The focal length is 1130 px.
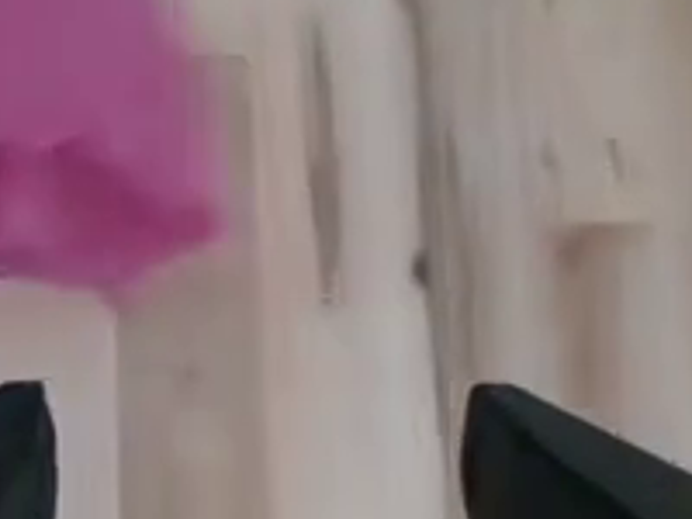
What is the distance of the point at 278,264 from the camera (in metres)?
0.34

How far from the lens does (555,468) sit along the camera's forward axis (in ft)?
0.29

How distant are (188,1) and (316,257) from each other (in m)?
0.09

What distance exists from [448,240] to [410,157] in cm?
2.8

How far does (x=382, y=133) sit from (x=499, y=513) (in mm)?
262

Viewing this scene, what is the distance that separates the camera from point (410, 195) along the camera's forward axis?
35.3 cm

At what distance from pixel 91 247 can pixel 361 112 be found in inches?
3.72

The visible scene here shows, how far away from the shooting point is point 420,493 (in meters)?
0.34

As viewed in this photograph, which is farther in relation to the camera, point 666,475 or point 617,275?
point 617,275

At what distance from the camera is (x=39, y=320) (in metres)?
0.32

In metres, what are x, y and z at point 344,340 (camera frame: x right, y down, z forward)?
(-0.002, 0.024, 0.340)

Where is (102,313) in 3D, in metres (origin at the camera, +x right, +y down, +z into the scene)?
(-0.072, 0.016, 0.325)

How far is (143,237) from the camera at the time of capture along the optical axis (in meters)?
0.33

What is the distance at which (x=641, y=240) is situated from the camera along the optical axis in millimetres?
368

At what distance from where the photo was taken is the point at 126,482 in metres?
0.32

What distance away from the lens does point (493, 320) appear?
352mm

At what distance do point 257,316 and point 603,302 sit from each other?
10.8 centimetres

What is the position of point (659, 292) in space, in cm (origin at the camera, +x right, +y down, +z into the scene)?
(9.5, 1.0, 36.7)

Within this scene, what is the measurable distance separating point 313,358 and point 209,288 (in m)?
0.04
